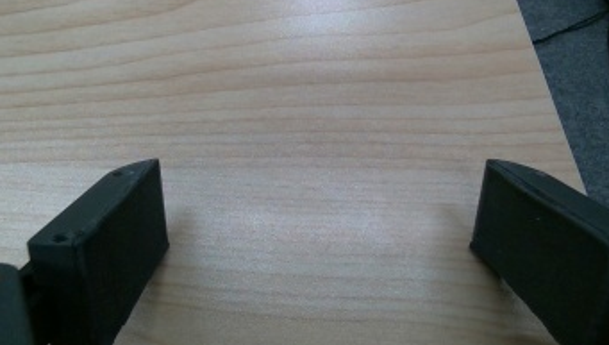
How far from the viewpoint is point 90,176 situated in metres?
0.11

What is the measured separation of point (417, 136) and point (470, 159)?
0.02 m

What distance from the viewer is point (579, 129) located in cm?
93.6

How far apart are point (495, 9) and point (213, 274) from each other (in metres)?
0.14

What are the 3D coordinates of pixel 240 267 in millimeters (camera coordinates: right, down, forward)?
(-16, 24, 99)

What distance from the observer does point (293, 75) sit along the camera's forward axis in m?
0.13

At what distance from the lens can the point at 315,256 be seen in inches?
3.99

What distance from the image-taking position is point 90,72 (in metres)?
0.12

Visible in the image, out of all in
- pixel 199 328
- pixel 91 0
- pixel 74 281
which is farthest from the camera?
pixel 91 0

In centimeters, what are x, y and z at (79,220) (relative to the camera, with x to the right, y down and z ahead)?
(-3.7, 0.8, 6.3)

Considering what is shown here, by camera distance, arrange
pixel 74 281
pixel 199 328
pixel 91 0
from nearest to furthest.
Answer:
pixel 74 281, pixel 199 328, pixel 91 0

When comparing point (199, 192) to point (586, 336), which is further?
point (199, 192)

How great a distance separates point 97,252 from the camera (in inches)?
2.45

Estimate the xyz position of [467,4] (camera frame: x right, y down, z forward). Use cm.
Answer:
(6.1, -6.3, 14.5)

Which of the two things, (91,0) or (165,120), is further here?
(91,0)

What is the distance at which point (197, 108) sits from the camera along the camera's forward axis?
0.394ft

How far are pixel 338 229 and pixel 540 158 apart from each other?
0.07 metres

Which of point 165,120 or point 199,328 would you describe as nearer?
point 199,328

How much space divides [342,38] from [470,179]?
6.4 cm

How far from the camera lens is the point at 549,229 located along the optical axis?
0.07 m

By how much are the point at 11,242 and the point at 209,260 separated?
5.3 cm

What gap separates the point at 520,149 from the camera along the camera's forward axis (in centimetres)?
11.8

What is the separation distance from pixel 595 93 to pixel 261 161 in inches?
45.49
